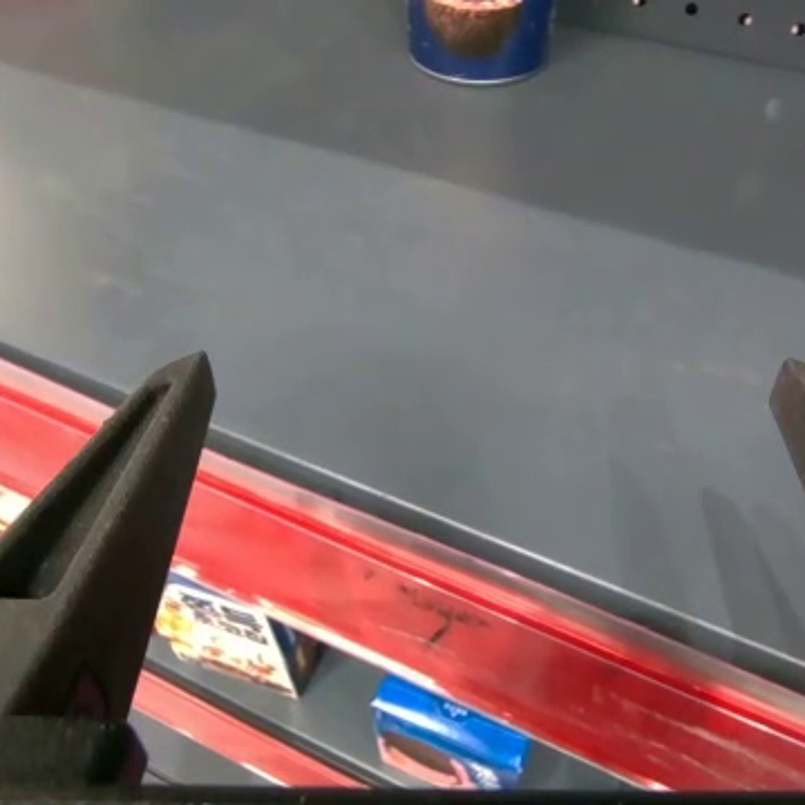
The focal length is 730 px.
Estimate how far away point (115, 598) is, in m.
0.084
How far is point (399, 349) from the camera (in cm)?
22.4
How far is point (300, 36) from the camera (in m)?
0.354
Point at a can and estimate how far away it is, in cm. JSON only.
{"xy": [477, 36], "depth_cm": 30.9}
